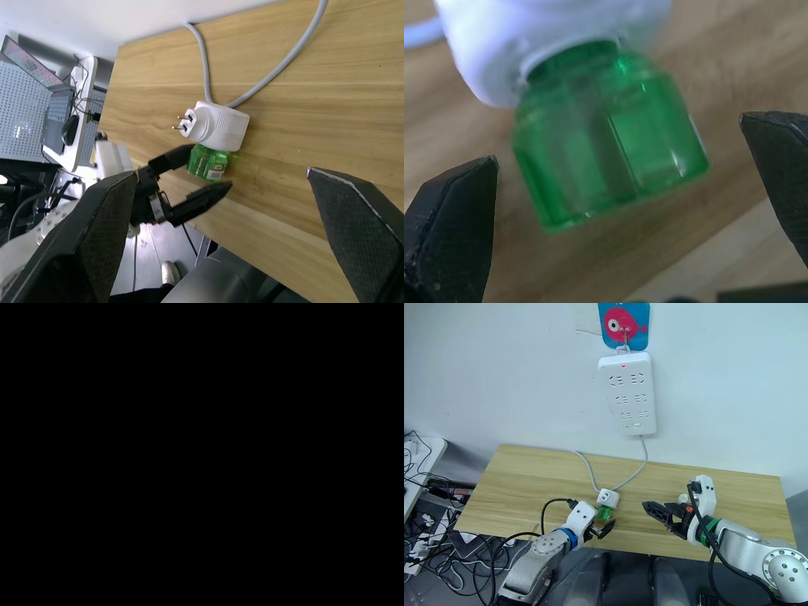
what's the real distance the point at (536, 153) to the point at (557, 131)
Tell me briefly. Around 0.008 m.
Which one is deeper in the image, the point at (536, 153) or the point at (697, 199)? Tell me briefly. The point at (697, 199), I'd say.
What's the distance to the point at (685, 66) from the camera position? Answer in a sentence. It's 0.125 m away.
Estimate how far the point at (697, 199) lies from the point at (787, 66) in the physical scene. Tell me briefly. approx 0.057 m
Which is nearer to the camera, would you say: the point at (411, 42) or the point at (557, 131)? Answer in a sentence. Pretty sure it's the point at (557, 131).
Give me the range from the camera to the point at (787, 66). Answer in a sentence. It's 0.131 m away.
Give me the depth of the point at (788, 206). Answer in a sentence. The camera is 0.090 m from the point at (788, 206).
